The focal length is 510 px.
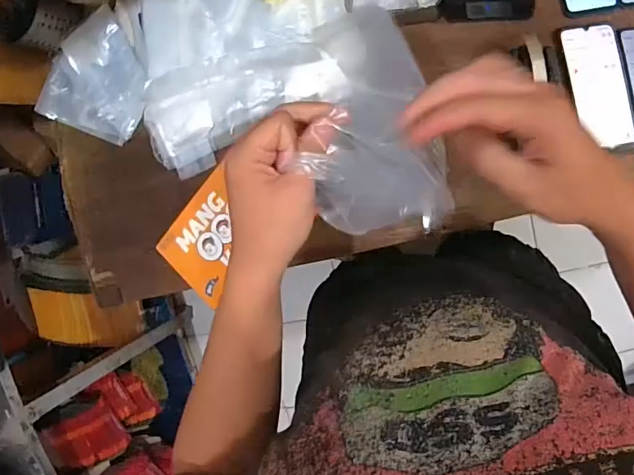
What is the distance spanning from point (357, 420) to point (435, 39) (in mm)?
492

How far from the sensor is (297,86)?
65.1 cm

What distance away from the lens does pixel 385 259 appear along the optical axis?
74.8 cm

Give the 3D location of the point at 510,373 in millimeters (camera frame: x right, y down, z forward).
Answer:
(115, 84, 281)

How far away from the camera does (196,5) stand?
64.4cm

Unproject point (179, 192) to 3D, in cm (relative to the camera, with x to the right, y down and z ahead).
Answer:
(-21.4, -6.7, 76.2)

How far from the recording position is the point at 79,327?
1.438 m

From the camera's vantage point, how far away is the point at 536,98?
25.7 cm

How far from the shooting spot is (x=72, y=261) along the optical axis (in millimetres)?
1359

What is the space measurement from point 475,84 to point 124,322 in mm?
1432

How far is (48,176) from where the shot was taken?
146.6cm

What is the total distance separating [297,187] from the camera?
35.3cm

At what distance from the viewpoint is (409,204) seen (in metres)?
0.414

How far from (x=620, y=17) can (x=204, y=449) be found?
67.8 centimetres

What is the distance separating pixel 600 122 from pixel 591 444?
1.555 ft

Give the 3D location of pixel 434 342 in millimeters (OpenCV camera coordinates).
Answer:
(77, 71, 327)
